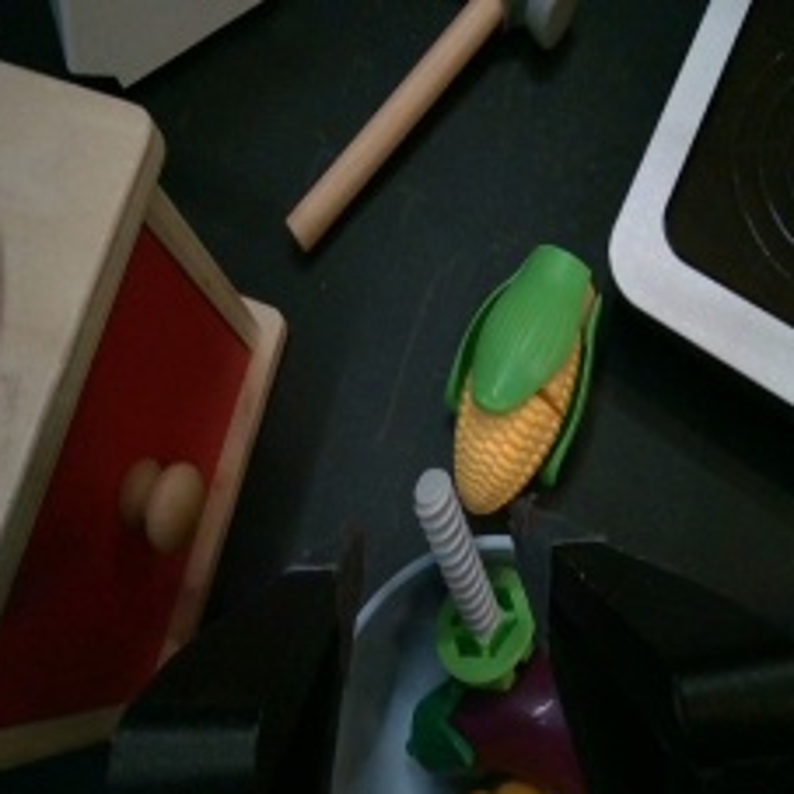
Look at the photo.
Prompt: To drop the toy corn cob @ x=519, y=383 out of the shot soonest, which way should the camera pan, right or left?
Response: Left

Prompt: For a grab at the centre of this view, which way should the robot correct to get the toy corn cob, right or left?
Response: Right

